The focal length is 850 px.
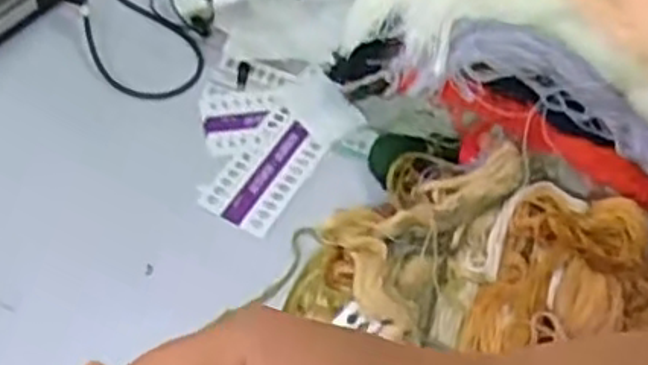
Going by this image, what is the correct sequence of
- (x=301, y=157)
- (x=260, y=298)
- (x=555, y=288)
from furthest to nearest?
(x=301, y=157), (x=260, y=298), (x=555, y=288)

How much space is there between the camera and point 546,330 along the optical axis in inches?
30.27

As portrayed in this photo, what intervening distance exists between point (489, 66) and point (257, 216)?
0.283 meters

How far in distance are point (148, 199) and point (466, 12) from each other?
1.247 ft

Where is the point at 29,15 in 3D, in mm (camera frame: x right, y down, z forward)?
(-348, -196, 1019)

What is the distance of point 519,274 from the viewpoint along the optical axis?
0.798 meters

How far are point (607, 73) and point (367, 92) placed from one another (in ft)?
0.844

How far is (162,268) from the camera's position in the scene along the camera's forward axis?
2.807 ft

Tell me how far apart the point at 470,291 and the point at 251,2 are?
0.459 m

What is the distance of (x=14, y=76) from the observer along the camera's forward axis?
0.970 m

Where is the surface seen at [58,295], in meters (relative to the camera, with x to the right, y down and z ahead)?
(-0.260, 0.111, 0.829)

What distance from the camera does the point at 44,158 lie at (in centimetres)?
90.2

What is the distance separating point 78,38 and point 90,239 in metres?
0.266

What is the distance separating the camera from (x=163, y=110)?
37.90 inches

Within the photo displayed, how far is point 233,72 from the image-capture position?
3.268 ft

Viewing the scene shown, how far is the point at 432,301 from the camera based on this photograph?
0.801m

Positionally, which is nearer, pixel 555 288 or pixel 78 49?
pixel 555 288

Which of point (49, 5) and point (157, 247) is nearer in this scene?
point (157, 247)

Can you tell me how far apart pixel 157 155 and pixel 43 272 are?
0.575 ft

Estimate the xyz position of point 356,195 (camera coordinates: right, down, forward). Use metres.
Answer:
(0.036, 0.014, 0.930)

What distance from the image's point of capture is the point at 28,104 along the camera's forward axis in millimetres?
942

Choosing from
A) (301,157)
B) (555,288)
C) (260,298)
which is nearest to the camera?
(555,288)

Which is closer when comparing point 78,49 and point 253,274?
point 253,274
